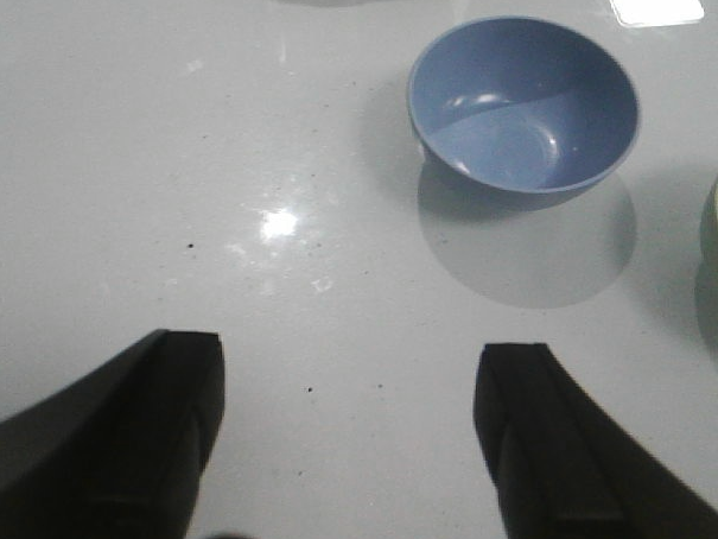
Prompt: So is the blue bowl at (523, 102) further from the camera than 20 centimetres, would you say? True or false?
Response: true

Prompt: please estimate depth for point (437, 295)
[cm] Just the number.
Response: 34.2

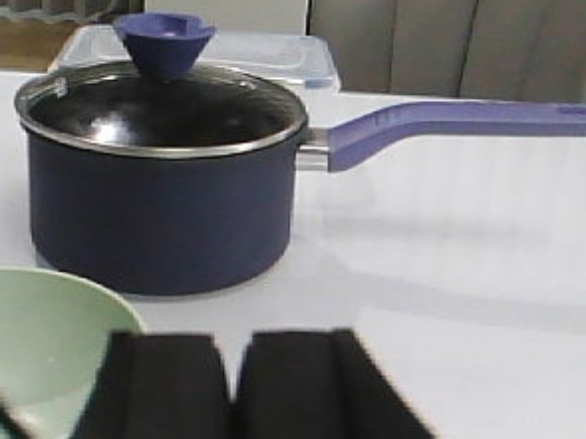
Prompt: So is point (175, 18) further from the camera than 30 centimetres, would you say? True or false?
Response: true

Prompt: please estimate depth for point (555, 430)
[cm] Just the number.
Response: 47.4

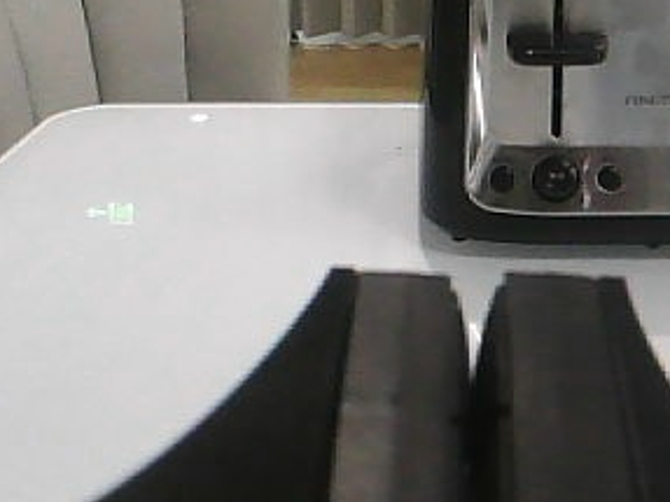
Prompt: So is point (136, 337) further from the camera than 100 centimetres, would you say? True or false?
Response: false

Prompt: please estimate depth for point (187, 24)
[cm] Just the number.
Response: 162.5

